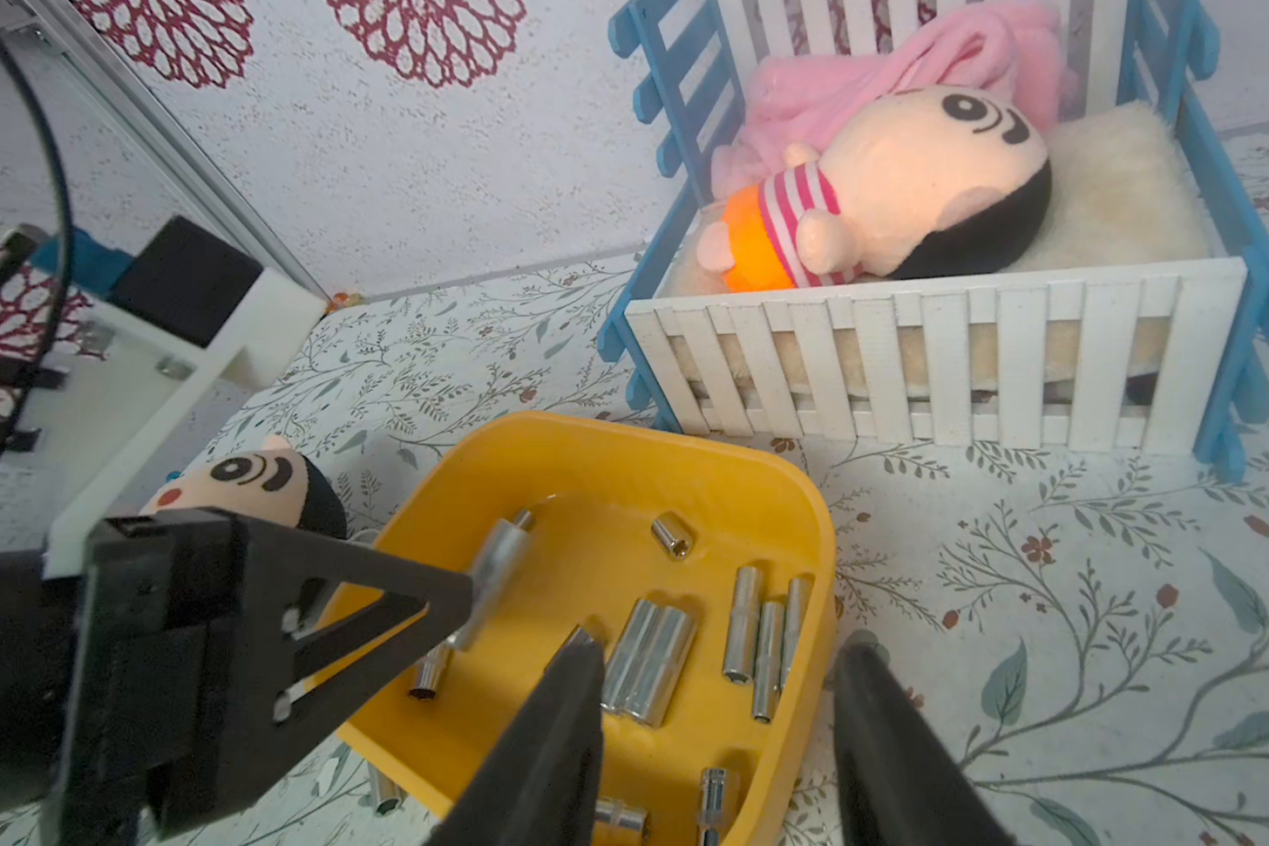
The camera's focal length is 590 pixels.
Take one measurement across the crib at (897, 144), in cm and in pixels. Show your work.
Actual span ~ 30.2 cm
Edges: (663, 137), (1227, 156)
Apparent span = sqrt((1227 - 663)**2 + (156 - 137)**2) = 564 px
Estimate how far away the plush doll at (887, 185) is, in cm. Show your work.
Actual span ~ 16.0 cm
Edges: (731, 197), (1049, 173)
Apparent span = sqrt((1049 - 731)**2 + (197 - 173)**2) = 319 px
Depth = focal length * actual span / apparent span = 590 * 16.0 / 319 = 29.6 cm
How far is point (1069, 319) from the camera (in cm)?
24.8
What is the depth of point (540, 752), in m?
0.07
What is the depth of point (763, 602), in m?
0.29
